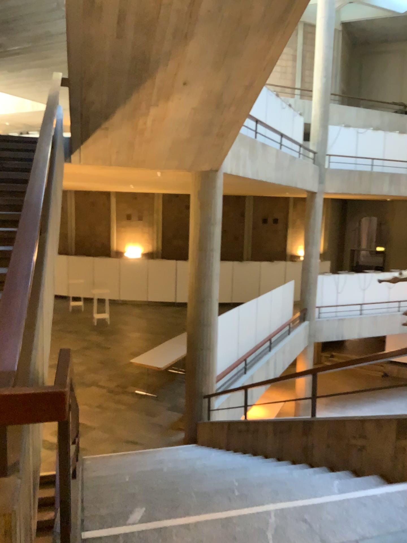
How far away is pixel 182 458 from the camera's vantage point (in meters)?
4.48

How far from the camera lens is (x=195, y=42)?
15.6 feet

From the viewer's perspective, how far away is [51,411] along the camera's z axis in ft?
5.40

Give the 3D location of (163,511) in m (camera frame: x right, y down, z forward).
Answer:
(-0.22, 1.34, 2.48)

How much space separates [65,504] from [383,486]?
6.24ft

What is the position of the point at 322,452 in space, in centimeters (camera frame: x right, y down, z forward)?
(97, 152, 369)

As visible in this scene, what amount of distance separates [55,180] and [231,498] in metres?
2.81

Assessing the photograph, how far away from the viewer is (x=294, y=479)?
10.0ft

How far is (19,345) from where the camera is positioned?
6.16ft

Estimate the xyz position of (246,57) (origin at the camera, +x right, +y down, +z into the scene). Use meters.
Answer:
(0.46, -2.22, 4.84)

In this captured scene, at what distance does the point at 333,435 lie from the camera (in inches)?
142

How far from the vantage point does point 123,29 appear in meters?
4.55

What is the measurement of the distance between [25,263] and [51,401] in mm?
954

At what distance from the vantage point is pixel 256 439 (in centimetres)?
476

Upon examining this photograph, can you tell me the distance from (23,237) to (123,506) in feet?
5.56

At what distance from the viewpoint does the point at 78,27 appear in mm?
4469
